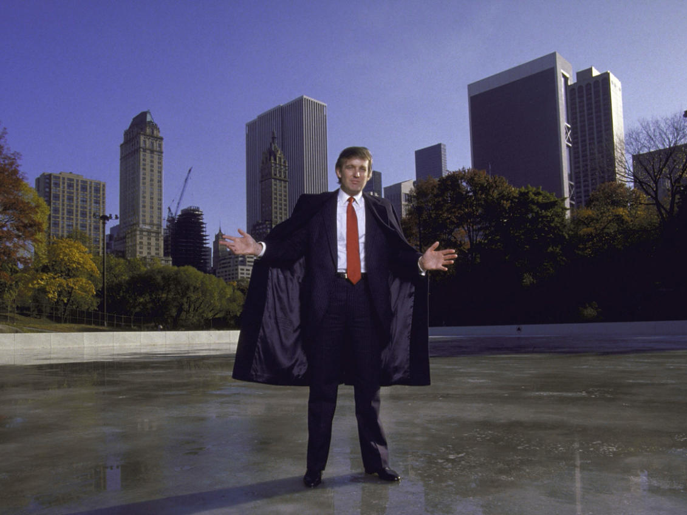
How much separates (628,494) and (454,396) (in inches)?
151

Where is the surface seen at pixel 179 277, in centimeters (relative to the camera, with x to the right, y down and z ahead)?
(-1682, 209, 5795)

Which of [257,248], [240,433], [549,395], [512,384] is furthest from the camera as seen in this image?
[512,384]

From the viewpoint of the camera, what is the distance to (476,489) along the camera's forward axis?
279 centimetres

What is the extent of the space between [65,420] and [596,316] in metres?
33.9

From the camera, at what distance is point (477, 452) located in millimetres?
3624

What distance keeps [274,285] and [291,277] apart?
0.39ft

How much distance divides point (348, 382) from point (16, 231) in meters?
28.1

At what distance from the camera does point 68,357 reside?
662 inches

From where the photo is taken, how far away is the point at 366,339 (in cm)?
321

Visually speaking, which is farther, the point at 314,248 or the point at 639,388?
the point at 639,388

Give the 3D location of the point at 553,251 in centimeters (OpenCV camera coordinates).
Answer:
(1405, -39, 3742)

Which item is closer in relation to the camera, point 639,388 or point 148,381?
point 639,388

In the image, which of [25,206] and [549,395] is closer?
[549,395]

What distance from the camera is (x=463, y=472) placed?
3118 mm

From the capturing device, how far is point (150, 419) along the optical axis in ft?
16.8

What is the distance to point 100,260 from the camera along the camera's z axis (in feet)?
188

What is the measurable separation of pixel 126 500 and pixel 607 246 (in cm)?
3813

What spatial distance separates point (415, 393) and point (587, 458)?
360 cm

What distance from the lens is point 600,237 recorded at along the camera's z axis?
37.2 m

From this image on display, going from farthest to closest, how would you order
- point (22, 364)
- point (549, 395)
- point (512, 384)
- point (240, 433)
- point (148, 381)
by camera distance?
point (22, 364)
point (148, 381)
point (512, 384)
point (549, 395)
point (240, 433)

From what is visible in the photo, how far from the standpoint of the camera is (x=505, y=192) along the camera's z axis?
4112 cm

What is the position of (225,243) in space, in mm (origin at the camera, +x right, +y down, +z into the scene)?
(-721, -87, 3452)
